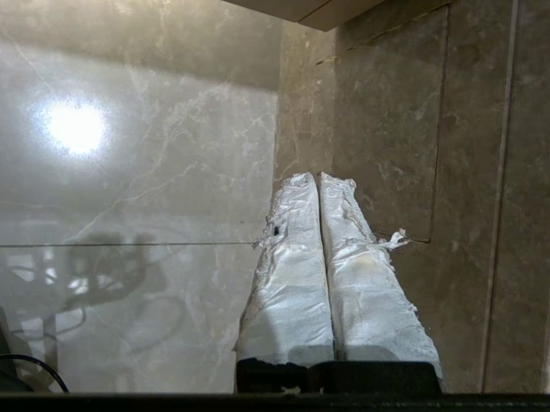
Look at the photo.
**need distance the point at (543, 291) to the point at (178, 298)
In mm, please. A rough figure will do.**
598

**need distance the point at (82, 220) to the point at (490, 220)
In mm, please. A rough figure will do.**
609

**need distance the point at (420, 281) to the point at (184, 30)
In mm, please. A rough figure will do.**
595

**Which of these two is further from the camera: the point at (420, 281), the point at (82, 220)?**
point at (82, 220)

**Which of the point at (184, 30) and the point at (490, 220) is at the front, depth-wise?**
point at (490, 220)

